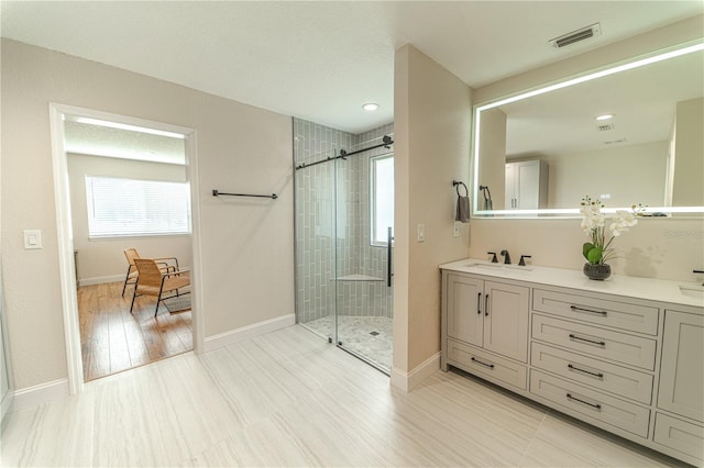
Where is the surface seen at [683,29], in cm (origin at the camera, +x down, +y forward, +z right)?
(-121, 163, 196)

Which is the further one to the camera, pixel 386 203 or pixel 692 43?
pixel 386 203

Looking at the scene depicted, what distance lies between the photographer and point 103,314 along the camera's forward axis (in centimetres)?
370

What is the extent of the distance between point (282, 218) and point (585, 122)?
281 centimetres

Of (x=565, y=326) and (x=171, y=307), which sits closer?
(x=565, y=326)

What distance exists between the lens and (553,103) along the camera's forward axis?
7.01 ft

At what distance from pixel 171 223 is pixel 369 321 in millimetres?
5235

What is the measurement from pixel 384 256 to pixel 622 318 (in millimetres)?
2099

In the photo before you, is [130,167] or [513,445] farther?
[130,167]

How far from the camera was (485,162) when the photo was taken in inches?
98.3

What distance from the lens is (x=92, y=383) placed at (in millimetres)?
2115

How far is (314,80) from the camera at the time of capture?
7.53 ft

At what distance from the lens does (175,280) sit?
12.9 feet

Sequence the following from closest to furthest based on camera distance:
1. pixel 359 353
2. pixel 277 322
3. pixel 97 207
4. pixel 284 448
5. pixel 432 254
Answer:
pixel 284 448, pixel 432 254, pixel 359 353, pixel 277 322, pixel 97 207

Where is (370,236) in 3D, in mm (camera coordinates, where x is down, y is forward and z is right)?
(33, 3295, 217)

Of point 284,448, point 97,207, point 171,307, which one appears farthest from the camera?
point 97,207

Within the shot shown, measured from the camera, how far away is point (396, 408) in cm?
183

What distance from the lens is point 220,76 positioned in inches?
87.9

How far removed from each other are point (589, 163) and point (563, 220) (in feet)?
1.46

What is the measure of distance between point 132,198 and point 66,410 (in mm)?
4978

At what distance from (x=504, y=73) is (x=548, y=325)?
194 cm

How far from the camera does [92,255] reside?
530 centimetres

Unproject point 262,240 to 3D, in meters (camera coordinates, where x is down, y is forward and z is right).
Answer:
(0.06, 2.95, -0.96)
